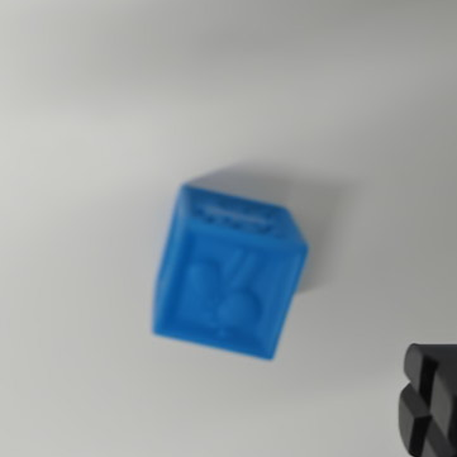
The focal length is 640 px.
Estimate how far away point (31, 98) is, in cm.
29.6
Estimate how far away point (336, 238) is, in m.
0.311
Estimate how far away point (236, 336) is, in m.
0.275
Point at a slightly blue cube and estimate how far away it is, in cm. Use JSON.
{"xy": [234, 256], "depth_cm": 26.5}
